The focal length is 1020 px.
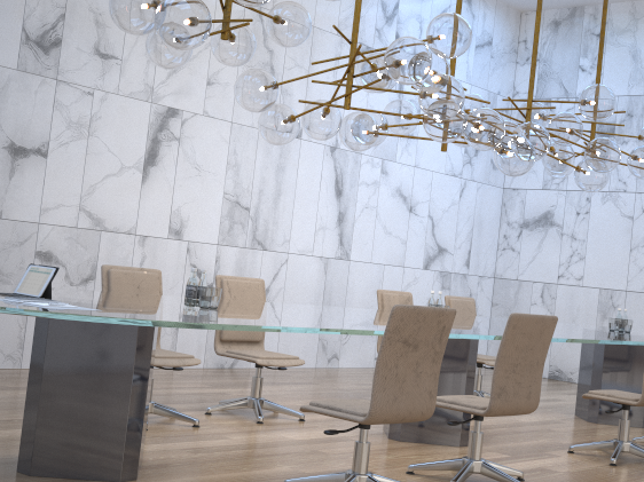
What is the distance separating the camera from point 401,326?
15.7 feet

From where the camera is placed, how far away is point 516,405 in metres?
5.61

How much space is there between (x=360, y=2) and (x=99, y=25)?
3.55 m

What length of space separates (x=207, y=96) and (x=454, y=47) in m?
4.47

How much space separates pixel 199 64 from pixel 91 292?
4.41m

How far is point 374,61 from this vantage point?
22.8 ft

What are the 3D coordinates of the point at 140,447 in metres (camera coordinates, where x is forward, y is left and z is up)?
(5.05, 0.88, -1.01)

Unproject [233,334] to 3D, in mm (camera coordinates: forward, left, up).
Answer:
(7612, 654, -696)

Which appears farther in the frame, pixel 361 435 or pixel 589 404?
pixel 589 404

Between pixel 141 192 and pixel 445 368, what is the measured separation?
3904 millimetres

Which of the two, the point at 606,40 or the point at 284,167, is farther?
the point at 606,40

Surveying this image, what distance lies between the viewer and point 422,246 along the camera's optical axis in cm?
1274

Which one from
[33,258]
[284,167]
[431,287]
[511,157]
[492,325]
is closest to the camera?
[511,157]

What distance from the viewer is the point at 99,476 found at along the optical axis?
4955 mm

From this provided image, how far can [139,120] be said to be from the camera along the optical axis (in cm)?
957

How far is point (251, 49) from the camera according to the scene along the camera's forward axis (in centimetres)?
629

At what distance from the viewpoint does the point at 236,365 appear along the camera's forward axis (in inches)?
418

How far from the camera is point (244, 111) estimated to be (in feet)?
34.4

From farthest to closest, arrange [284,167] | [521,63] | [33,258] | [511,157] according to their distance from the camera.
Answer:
[521,63]
[284,167]
[33,258]
[511,157]

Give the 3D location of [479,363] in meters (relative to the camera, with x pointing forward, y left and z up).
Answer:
(9.49, -1.48, -1.15)

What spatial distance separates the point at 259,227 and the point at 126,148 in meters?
1.83

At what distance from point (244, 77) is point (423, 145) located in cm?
644

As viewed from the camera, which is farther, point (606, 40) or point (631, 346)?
point (606, 40)
